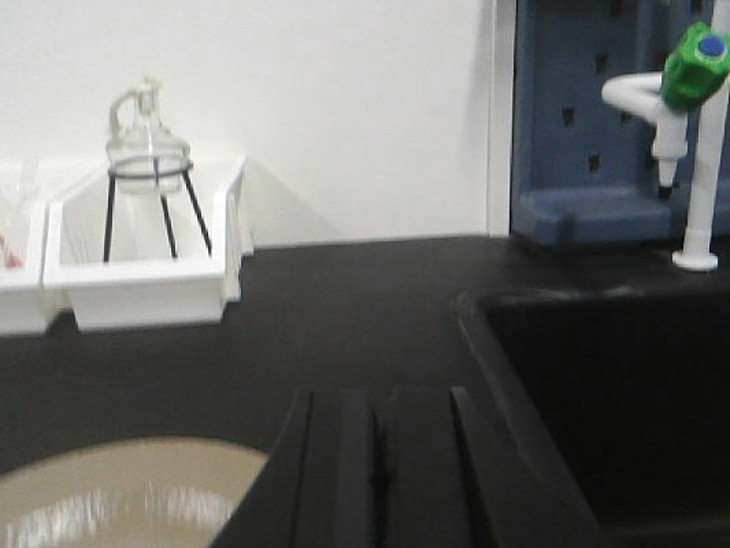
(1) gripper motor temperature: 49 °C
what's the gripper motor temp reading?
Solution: The gripper motor is at 49 °C.
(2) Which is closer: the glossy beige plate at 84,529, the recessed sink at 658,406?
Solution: the glossy beige plate
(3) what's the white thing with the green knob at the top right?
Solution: A lab faucet
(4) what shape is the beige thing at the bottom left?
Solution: It has a rounded, curved outline.
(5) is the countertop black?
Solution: Yes, the countertop is black.
